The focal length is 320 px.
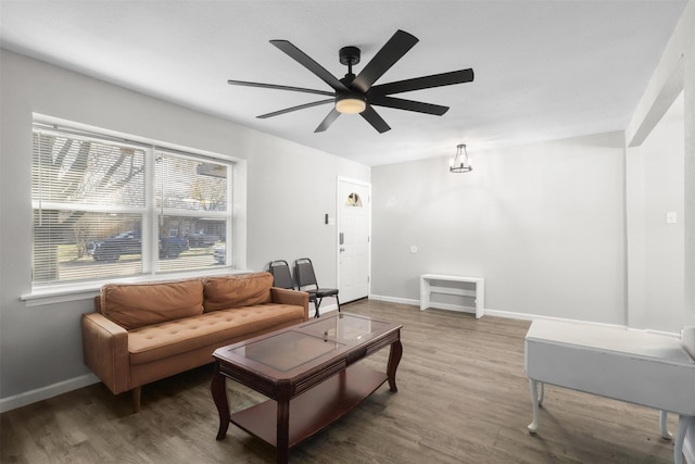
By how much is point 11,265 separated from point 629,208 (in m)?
6.10

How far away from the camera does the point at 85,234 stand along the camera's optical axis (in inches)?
111

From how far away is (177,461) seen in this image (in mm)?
1787

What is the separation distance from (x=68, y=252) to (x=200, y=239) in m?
1.19

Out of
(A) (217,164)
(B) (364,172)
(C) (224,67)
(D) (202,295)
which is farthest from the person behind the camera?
(B) (364,172)

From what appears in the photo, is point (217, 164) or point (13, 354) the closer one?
point (13, 354)

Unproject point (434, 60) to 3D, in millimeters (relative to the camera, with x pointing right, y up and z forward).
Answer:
(658, 1291, 2400)

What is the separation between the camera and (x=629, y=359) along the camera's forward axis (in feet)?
5.57

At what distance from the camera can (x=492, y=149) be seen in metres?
4.85

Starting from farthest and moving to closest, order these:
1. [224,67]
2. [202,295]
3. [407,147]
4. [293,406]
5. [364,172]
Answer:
[364,172] > [407,147] > [202,295] > [224,67] > [293,406]

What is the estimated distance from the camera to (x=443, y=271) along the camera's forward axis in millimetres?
5309

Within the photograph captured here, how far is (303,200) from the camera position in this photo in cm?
472

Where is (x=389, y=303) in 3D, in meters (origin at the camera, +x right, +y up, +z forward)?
(0.75, -1.28, 5.70)

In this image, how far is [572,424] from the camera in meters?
2.13

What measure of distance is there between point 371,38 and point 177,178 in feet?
8.34

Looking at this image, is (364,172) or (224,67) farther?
(364,172)

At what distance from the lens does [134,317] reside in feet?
8.80

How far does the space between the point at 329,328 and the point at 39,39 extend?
2.90 meters

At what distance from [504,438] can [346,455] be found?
994 millimetres

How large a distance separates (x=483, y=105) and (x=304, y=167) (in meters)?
2.53

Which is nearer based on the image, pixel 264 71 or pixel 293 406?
pixel 293 406

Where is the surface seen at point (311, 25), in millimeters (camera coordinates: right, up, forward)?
(-229, 1298, 2006)

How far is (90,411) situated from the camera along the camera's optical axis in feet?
7.46
